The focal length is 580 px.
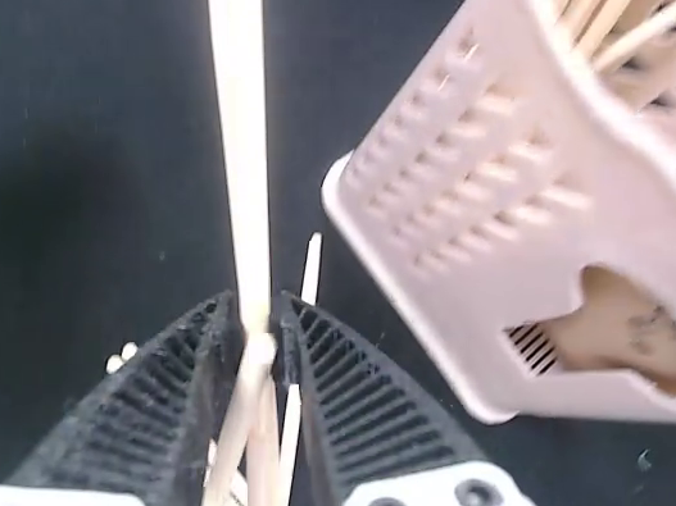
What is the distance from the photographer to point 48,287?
0.232 metres

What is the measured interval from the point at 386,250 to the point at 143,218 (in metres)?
0.109

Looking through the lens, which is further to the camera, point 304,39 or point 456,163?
point 304,39

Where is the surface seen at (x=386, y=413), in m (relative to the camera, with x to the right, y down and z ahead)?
(0.008, 0.027, 0.097)

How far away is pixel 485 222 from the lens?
0.198 m

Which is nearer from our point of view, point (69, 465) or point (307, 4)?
point (69, 465)

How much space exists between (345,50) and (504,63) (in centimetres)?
16.2

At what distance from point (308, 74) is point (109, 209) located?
0.395 feet

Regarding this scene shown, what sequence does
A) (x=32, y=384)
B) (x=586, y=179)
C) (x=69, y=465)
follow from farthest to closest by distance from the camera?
(x=32, y=384) > (x=586, y=179) > (x=69, y=465)

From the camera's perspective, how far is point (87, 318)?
0.766ft

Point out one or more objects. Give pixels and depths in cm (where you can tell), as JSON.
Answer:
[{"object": "basket", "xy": [502, 228], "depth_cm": 19.2}, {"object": "chopstick", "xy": [235, 126]}]

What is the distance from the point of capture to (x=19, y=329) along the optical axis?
0.738ft

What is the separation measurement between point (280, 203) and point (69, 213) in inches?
3.59

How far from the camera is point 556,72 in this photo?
147 mm

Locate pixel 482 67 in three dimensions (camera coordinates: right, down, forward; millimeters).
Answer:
(42, -53, 166)

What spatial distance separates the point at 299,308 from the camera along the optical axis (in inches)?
5.15

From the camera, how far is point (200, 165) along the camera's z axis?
0.265 meters

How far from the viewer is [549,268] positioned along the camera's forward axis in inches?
7.17
